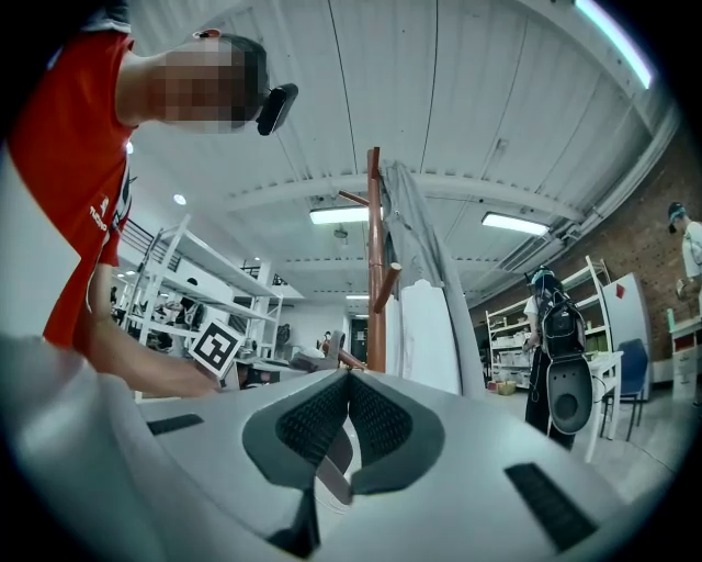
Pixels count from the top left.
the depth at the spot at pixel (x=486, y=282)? Looks like 370.1 cm.
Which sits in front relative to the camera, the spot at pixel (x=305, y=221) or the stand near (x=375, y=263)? The stand near (x=375, y=263), by the look of it.
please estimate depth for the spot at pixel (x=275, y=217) Approximately 226.6 cm.
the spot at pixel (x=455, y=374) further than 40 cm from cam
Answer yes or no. No
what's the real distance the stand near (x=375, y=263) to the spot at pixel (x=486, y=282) Looks like 488.9 cm.
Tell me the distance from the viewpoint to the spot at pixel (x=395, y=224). It's roughly 36.2 cm from the lens.
